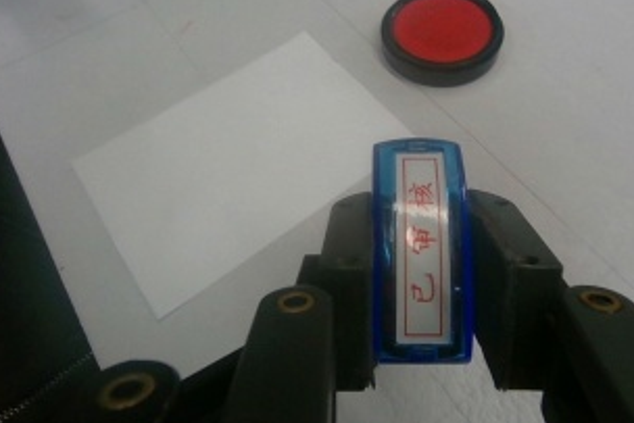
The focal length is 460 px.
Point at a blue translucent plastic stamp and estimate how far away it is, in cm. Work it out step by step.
Pixel: (420, 205)
Endpoints: (423, 140), (423, 361)
Apparent size = 361 − 140 = 221 px
Physical size ≈ 4.6 cm
Depth = focal length × physical size / apparent size = 460 × 4.6 / 221 = 9.6 cm
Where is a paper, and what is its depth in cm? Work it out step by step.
Pixel: (205, 182)
Endpoints: (114, 241), (371, 95)
Apparent size = √((371 − 114)² + (241 − 95)²) = 296 px
Physical size ≈ 14.9 cm
Depth = focal length × physical size / apparent size = 460 × 14.9 / 296 = 23.2 cm
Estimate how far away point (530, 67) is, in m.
0.256
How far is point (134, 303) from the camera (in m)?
0.201
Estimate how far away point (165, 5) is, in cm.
29.1
